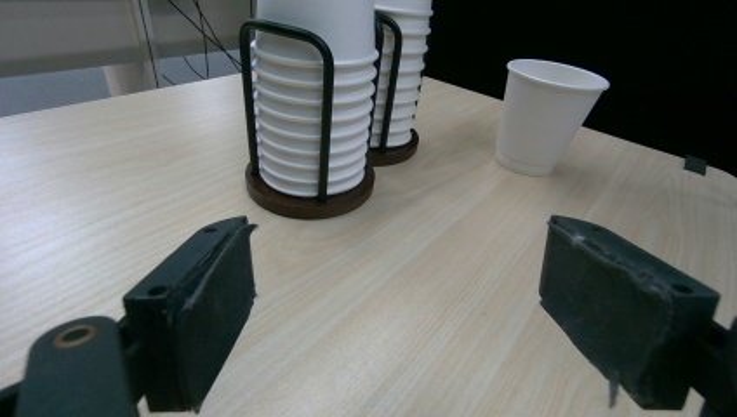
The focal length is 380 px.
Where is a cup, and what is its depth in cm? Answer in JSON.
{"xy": [553, 91], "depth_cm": 31.7}
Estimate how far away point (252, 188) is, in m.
0.286
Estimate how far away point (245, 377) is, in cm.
17.9
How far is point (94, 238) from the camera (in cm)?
24.4
